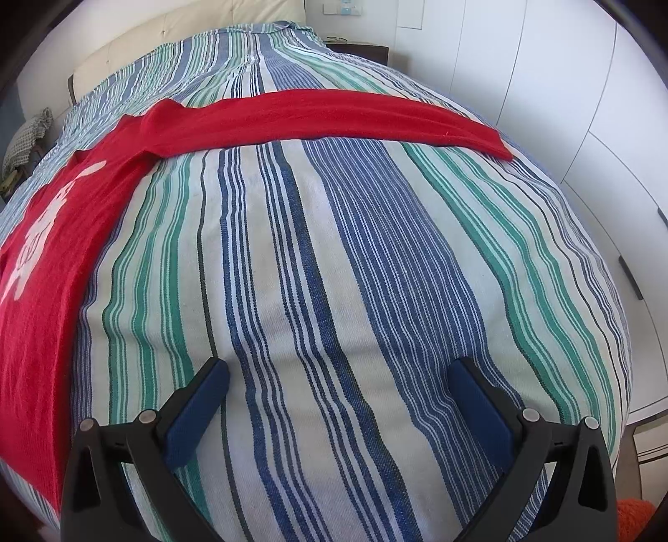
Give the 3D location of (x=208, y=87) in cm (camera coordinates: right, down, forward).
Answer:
(-23.2, -35.4, 31.2)

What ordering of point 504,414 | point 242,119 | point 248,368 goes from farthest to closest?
point 242,119
point 248,368
point 504,414

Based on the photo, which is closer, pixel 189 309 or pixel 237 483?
pixel 237 483

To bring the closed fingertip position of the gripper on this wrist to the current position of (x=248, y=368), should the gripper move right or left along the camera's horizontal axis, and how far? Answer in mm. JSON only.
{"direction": "left", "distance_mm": 34}

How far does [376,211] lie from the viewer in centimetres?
12.7

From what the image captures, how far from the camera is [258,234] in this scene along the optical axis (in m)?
0.118

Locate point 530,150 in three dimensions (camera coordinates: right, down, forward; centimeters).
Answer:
(71.1, -50.1, 65.6)

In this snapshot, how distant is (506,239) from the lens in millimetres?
115

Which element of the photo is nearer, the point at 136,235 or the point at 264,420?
the point at 264,420

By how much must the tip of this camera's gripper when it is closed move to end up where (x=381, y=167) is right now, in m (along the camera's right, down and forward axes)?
(0.026, -0.111, 0.019)

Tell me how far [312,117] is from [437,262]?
169mm

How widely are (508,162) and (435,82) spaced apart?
1387mm

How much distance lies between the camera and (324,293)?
10.3cm

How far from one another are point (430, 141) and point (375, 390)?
183mm

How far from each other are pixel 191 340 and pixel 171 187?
0.426 ft

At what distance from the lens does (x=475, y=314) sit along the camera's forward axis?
0.097 metres

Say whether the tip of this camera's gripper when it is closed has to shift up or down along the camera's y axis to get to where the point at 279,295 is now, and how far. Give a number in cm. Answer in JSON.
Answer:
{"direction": "up", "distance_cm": 3.3}

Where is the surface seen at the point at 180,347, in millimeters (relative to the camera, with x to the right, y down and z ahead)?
(-64, 25, 88)

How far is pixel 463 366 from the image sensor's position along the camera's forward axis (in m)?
0.082

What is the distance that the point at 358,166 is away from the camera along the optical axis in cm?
14.8

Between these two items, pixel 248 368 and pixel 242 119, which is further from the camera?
pixel 242 119

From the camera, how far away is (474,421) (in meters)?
0.069

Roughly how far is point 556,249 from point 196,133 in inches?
12.05

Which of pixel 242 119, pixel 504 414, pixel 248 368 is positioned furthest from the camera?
pixel 242 119

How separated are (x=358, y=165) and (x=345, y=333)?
10.9 cm

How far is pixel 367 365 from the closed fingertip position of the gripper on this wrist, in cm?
4.2

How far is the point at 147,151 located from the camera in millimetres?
174
